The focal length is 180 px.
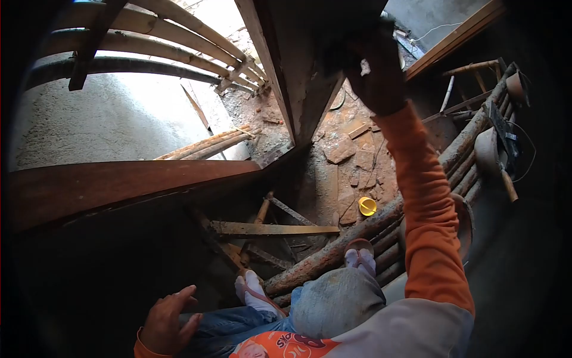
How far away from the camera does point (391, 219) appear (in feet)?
1.55

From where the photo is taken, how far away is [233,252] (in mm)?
631

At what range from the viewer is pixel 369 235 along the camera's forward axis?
485mm

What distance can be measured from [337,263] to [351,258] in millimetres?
53

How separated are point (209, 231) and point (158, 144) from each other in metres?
0.81

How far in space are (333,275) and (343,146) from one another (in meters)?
1.86

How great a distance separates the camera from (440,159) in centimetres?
45.8

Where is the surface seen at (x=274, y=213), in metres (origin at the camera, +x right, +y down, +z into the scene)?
(-0.122, 0.249, 1.560)

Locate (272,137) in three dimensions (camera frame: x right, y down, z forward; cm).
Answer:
(-18.3, -51.8, 199.5)

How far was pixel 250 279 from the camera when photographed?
0.51 meters

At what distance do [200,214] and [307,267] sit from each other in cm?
42.3

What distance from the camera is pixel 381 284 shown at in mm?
500

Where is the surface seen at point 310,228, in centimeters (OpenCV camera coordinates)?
(13.7, 28.7, 114.7)

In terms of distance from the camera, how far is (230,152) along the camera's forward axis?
79.56 inches

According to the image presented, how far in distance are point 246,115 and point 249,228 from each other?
1654 millimetres

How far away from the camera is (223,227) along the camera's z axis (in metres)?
0.62

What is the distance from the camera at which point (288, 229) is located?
0.95 meters
